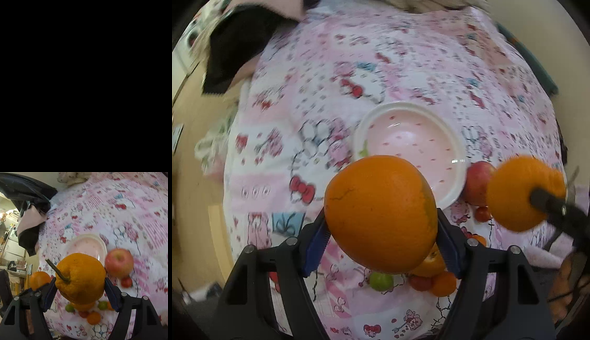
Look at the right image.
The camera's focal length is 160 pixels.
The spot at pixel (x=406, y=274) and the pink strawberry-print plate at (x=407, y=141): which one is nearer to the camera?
It looks like the spot at pixel (x=406, y=274) is nearer.
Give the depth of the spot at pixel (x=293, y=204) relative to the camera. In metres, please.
About 0.193 m.
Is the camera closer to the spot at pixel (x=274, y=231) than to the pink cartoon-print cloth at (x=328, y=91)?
yes
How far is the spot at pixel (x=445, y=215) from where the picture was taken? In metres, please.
Maybe 0.253 m.
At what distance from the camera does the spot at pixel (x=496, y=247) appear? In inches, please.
Looks like 9.8 in.
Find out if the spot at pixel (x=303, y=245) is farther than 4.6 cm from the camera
yes
